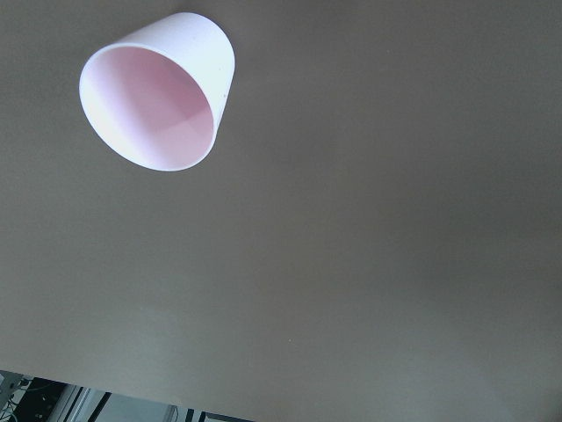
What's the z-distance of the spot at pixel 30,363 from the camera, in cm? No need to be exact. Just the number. 74
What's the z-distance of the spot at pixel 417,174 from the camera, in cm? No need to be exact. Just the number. 31
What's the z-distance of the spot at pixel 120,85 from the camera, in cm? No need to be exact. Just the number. 24
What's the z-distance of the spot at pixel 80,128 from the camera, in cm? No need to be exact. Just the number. 34
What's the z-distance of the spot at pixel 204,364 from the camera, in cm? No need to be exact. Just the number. 61
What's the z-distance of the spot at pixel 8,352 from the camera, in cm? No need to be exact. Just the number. 72
